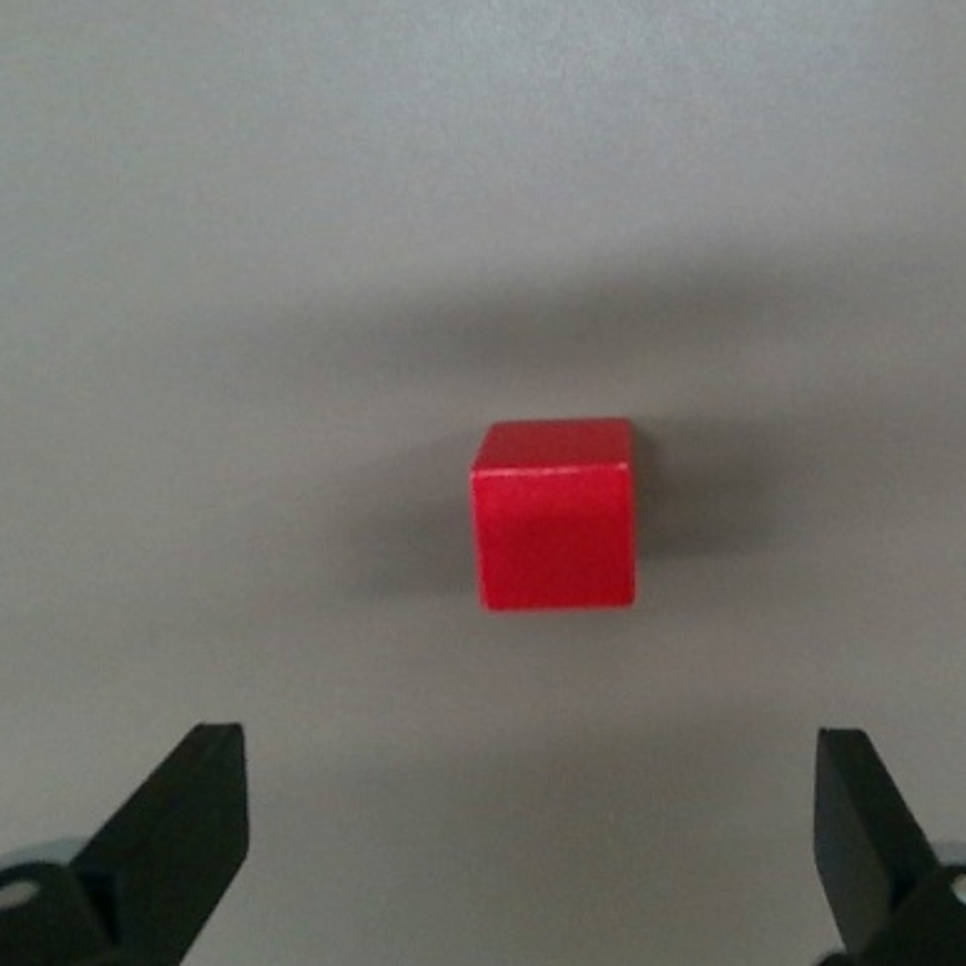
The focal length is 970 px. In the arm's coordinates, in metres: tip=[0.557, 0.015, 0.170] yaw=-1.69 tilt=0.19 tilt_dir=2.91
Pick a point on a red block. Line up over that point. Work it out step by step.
Red block: at (551, 479)
Spot straight below the gripper: (569, 470)
Error right in the image ≈ -0.005 m
Error up in the image ≈ -0.003 m
Image right, in the arm's axes = (cos(yaw), sin(yaw)) = (cos(-1.69), sin(-1.69)) = (-0.119, -0.993)
Image up, in the arm's axes = (-sin(yaw), cos(yaw)) = (0.993, -0.119)
Move = error right * image right + error up * image up = -0.005 * (-0.119, -0.993) + (-0.003) * (0.993, -0.119) = (-0.002, 0.005) m
Target = tip + move = (0.557, 0.015) + (-0.002, 0.005) = (0.555, 0.020) m
Distance to move = sqrt((-0.002)^2 + 0.005^2) = 0.005 m
Already lined up (within 0.02 m)? 0.005 < 0.02, so yes
